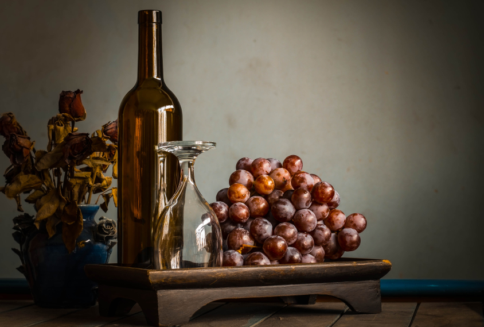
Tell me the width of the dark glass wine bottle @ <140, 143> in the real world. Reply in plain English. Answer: Just about 74 millimetres.
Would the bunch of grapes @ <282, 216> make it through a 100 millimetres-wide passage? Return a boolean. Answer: False
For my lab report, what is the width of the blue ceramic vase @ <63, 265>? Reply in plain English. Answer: That'd be about 110 millimetres.
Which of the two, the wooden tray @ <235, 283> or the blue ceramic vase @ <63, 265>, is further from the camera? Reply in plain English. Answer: The blue ceramic vase is deeper.
